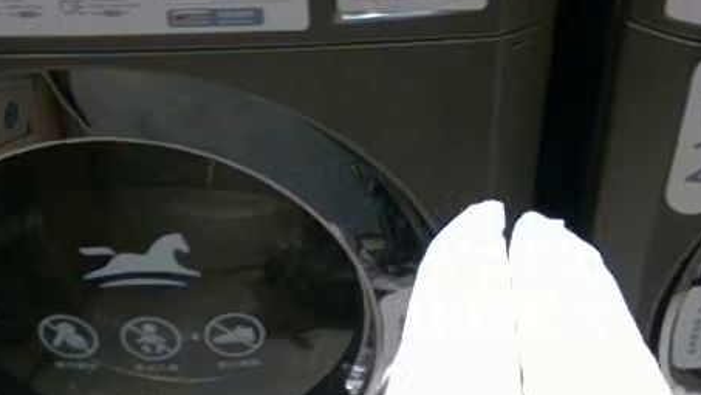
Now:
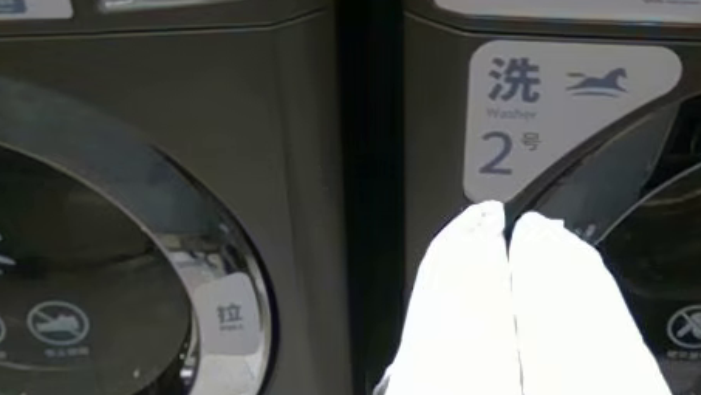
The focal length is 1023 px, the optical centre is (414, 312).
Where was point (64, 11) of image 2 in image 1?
[300, 23]
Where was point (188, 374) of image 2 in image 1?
[355, 384]
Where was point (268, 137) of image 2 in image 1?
[476, 147]
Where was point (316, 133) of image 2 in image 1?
[520, 143]
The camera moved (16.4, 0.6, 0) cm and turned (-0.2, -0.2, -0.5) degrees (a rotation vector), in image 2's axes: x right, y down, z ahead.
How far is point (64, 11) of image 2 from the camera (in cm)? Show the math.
In image 1: (300, 23)
Lens distortion: small
Without the rotation = (300, 23) rotated by (0.2, 0.2, 0.5) degrees = (306, 18)
Disparity in x = 306 - 64 = 242 px
Pixels from centre = 306 - 414 = -108 px
Depth = (focal length * move right - pixels from centre * move ahead) / disparity = (1023 * 16.4 - (-108) * 0) / 242 = (16777.2 - 0) / 242 = 16777.2 / 242 = 69.3 cm
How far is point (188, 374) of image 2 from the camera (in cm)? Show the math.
In image 1: (355, 384)
Lens distortion: small
Without the rotation = (355, 384) rotated by (0.2, 0.2, 0.5) degrees = (358, 380)
Disparity in x = 358 - 188 = 170 px
Pixels from centre = 358 - 414 = -56 px
Depth = (focal length * move right - pixels from centre * move ahead) / disparity = (1023 * 16.4 - (-56) * 0) / 170 = (16777.2 - 0) / 170 = 16777.2 / 170 = 98.7 cm
